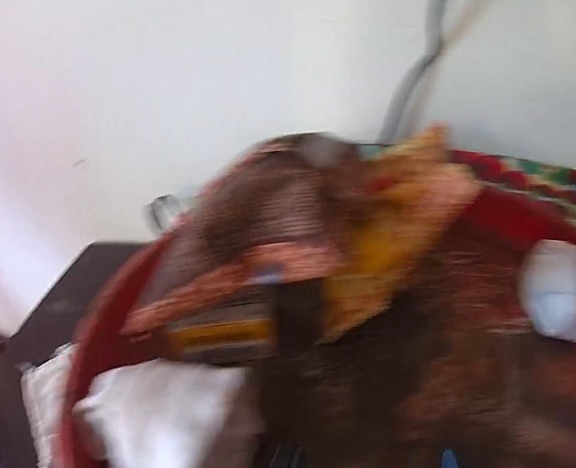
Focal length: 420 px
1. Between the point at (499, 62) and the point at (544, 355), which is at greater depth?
The point at (499, 62).
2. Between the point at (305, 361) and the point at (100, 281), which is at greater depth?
The point at (100, 281).
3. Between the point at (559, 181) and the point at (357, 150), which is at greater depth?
The point at (559, 181).
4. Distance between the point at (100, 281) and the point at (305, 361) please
Roughly 45.0 centimeters.
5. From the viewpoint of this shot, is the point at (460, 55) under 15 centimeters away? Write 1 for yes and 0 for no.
0
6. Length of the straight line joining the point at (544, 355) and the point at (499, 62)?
Roughly 28.5 centimeters.
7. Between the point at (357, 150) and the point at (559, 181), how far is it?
Roughly 25.7 centimeters.
